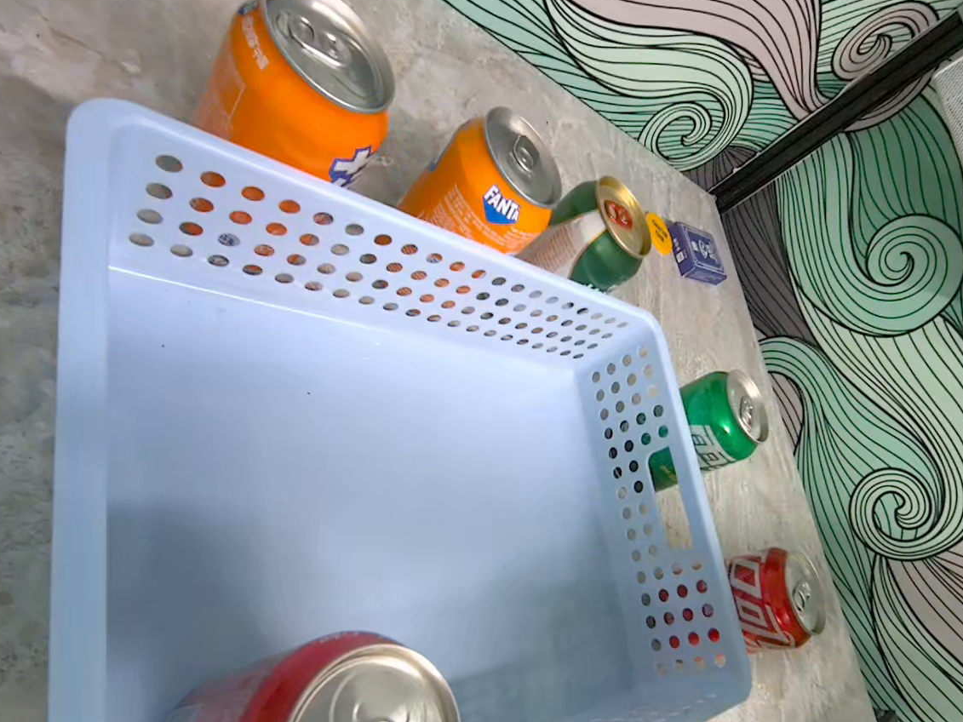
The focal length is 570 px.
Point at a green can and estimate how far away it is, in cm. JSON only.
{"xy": [593, 239], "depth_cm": 35.3}
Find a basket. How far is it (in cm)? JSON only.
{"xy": [366, 421], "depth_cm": 31.3}
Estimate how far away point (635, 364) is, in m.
0.427
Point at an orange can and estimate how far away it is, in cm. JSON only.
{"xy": [298, 94], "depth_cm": 22.0}
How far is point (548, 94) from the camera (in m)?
0.594
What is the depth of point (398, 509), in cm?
31.0
